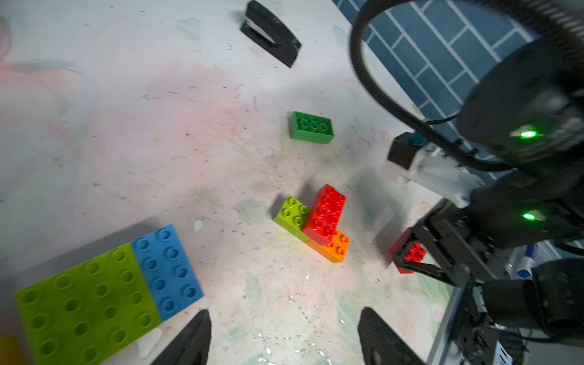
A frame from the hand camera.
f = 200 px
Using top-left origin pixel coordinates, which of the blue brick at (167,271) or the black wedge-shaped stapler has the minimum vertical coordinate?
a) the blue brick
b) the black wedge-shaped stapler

b

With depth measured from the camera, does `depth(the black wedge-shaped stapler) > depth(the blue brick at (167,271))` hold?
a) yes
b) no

a

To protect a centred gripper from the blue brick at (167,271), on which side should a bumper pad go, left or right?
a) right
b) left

b

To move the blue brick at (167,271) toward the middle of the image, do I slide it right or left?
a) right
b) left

a

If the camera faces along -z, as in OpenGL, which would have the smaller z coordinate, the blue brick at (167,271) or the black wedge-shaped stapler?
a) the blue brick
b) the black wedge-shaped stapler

b

